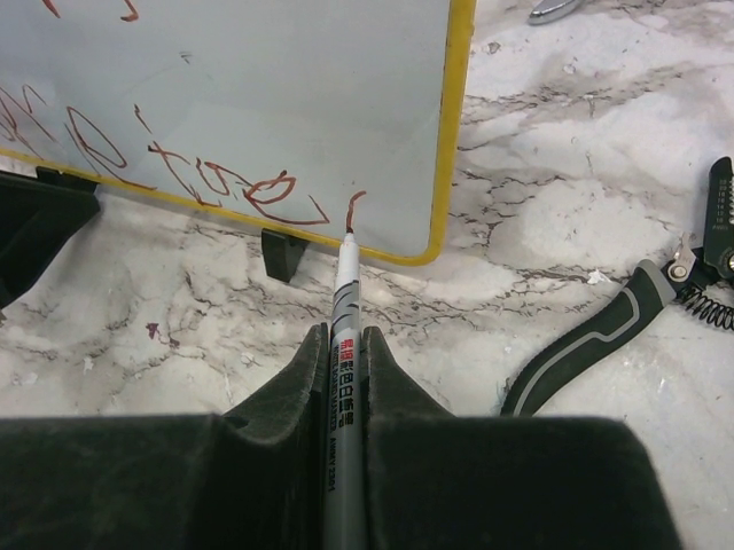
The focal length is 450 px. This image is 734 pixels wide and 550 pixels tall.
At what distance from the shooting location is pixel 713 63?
0.214 metres

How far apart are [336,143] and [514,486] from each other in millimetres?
147

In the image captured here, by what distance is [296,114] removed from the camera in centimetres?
15.8

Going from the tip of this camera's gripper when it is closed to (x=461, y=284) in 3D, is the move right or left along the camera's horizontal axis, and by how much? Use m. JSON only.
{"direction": "right", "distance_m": 0.050}

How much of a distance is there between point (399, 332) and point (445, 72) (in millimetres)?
130

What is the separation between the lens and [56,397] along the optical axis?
0.259 meters

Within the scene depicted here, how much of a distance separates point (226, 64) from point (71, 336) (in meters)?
0.202

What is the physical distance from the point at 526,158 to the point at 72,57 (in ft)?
0.673

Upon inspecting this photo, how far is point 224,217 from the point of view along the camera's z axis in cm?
25.6

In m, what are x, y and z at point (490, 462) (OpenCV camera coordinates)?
(0.009, 0.014, 0.033)

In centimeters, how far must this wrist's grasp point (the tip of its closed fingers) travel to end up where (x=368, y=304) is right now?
8.0

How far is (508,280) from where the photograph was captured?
8.52 inches

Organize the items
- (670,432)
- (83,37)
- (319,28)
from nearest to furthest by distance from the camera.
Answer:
1. (319,28)
2. (83,37)
3. (670,432)

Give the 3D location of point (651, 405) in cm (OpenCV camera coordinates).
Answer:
(12.2, 5.5, 19.3)

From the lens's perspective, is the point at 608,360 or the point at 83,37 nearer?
the point at 83,37

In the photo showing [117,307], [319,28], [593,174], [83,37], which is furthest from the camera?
[117,307]

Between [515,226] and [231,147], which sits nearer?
[231,147]

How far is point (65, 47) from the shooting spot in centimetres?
17.4

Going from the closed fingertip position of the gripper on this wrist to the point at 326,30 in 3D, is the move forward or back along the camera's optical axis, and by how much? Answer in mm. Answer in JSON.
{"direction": "back", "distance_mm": 21}

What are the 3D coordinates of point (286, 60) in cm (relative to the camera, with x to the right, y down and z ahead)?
(-2.7, -6.9, 14.1)

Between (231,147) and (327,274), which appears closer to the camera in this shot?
(231,147)

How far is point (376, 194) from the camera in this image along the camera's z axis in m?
0.177

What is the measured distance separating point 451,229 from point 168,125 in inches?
5.45

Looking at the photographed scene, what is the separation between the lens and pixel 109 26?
0.157 metres

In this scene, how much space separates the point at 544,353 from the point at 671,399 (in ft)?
0.186

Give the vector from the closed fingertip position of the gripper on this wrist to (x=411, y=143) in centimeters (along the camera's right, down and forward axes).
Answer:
(1.9, -6.4, 0.1)

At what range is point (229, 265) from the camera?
250 mm
